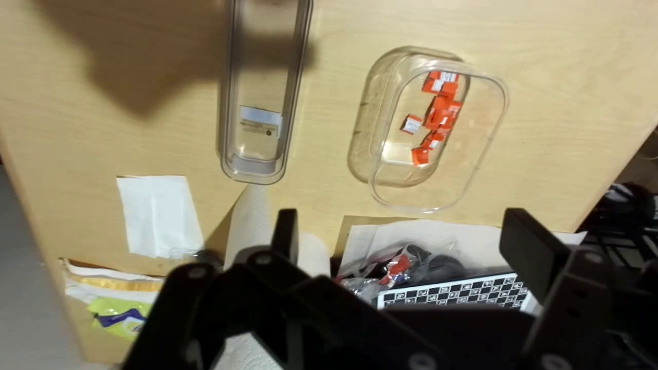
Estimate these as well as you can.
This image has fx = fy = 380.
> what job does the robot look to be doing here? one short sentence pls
It seems to be sorting or moving small packets between clear containers on a table.
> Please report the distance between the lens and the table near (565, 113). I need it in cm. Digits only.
50.9
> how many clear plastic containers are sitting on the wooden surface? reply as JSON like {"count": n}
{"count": 2}
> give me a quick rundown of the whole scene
A light wood tabletop is seen from above, with a long narrow clear container and a wider clear one holding small red-orange pieces. The dark gripper fills the bottom of the view, and around it are white paper, a black-and-white patterned board and some packaging. A shadow falls across the upper left of the table.
